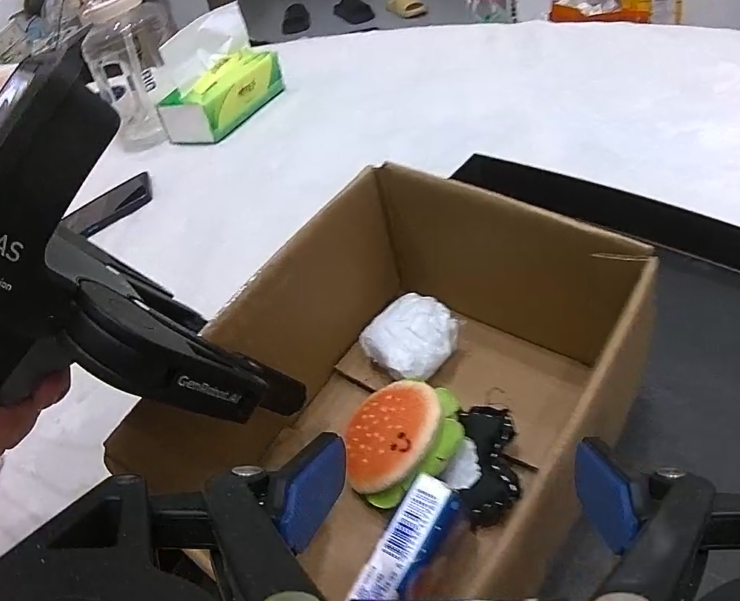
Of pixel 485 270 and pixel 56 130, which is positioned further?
pixel 485 270

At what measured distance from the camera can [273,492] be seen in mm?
96

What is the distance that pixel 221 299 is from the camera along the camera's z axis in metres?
0.41

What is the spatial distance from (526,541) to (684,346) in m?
0.18

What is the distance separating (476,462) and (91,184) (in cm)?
59.5

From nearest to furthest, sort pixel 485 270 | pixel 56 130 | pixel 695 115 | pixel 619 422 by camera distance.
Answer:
1. pixel 56 130
2. pixel 619 422
3. pixel 485 270
4. pixel 695 115

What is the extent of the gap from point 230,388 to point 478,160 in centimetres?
27.2

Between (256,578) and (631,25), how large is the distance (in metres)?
0.75

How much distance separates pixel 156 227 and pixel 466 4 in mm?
1844

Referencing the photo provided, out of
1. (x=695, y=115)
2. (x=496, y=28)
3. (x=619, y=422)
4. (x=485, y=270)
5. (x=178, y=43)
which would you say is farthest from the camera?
(x=496, y=28)

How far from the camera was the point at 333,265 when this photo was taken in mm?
291

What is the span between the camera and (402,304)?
300 millimetres

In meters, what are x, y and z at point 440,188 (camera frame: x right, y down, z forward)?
(0.034, -0.055, 0.271)

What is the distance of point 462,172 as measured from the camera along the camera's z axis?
389mm

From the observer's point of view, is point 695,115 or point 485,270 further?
point 695,115

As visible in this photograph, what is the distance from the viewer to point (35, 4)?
4.773ft

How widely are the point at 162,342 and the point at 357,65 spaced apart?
0.58 metres

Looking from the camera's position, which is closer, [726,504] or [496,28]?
[726,504]

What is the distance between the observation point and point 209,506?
0.09m

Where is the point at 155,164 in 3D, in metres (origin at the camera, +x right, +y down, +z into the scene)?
(-0.254, -0.156, 0.612)

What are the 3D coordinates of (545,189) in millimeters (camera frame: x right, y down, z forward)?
(121, -78, 373)

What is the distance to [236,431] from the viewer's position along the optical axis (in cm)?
26.9

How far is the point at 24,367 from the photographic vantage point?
176 millimetres
